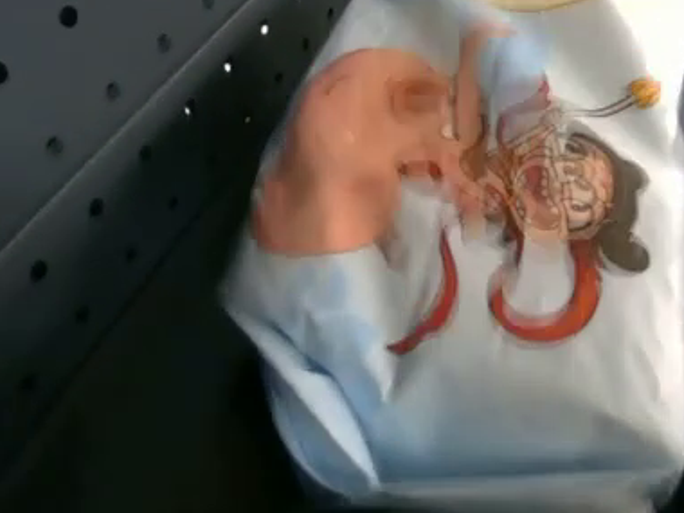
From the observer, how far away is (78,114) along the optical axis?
17.9 cm

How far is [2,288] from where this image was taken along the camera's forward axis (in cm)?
17.2

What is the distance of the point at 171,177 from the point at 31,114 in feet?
0.162

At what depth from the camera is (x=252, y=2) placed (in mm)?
225

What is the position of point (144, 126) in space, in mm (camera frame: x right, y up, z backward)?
(-61, 41, -197)

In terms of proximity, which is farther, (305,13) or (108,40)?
(305,13)

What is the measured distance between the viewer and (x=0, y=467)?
0.183m

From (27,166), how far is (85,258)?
0.032 m

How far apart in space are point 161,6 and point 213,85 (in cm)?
3.1

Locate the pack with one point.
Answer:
(485, 265)

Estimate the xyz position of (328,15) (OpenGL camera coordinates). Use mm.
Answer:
(-5, 107, -265)

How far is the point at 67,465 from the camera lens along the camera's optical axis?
7.44 inches

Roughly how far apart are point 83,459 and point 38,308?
0.048m

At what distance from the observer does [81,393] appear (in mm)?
197

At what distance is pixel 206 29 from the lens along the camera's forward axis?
21.2cm

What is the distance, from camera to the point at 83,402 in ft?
0.643

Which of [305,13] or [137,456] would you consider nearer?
[137,456]
